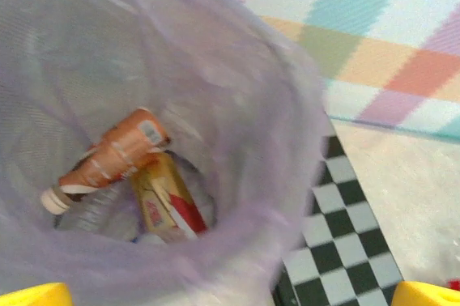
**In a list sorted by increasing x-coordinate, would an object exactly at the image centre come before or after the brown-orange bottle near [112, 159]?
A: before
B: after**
B

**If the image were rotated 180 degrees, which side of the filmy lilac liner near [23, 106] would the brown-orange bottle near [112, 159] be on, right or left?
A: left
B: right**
A

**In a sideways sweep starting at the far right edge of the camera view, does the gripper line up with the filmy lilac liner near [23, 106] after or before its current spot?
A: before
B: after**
B

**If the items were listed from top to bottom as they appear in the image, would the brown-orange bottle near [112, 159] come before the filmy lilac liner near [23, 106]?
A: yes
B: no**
B

